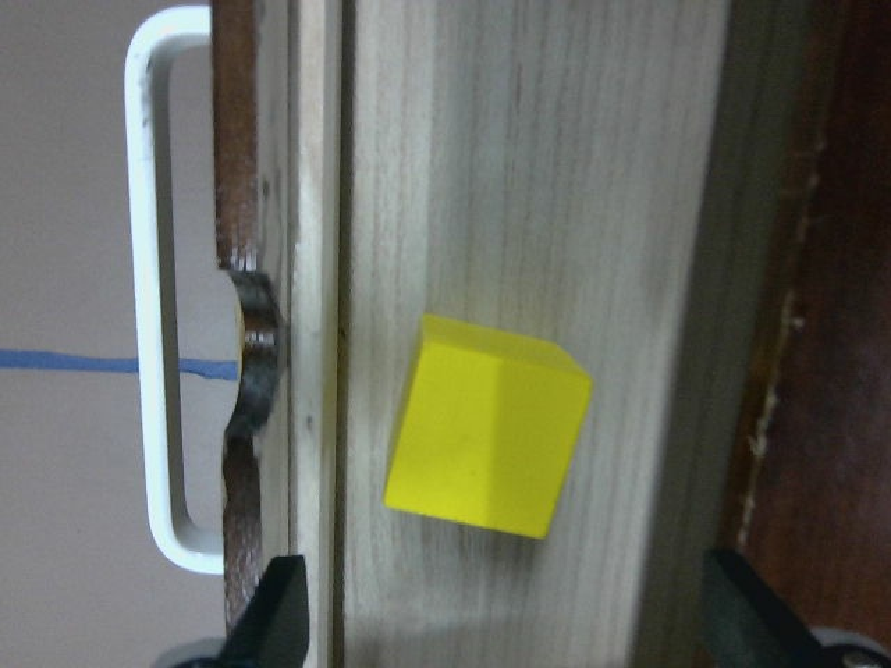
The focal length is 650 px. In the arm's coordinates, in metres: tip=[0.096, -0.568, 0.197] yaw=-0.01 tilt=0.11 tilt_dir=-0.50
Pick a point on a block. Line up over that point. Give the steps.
Block: at (496, 400)
Going straight down, the gripper lands at: (484, 523)
Offset right in the picture: about 0.003 m
Offset up in the picture: about 0.037 m
Picture right, in the arm's axes = (cos(yaw), sin(yaw)) = (cos(-0.01), sin(-0.01)) = (1.000, -0.010)
Picture up, in the arm's axes = (-sin(yaw), cos(yaw)) = (0.010, 1.000)
Move = offset right * picture right + offset up * picture up = 0.003 * (1.000, -0.010) + 0.037 * (0.010, 1.000) = (0.003, 0.037) m
Goal = tip + move = (0.096, -0.568) + (0.003, 0.037) = (0.099, -0.531) m
Distance to move = sqrt(0.003^2 + 0.037^2) = 0.037 m
Lined up to begin with (within 0.02 m)? 0.037 >= 0.02, so no
